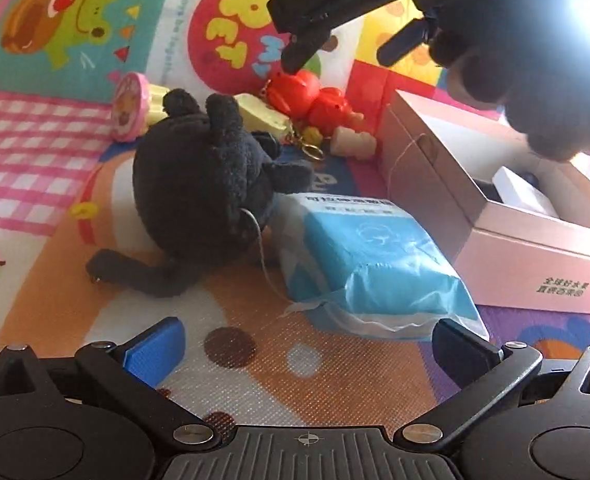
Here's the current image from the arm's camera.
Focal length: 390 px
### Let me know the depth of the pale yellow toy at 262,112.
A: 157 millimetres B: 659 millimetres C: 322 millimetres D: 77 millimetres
C

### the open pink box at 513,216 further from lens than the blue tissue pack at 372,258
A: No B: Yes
B

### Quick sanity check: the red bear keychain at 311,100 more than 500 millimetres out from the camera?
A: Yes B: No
B

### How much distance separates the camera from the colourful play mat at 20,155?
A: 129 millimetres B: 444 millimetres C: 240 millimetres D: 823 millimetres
C

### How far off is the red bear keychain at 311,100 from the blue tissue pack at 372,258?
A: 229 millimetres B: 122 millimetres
A

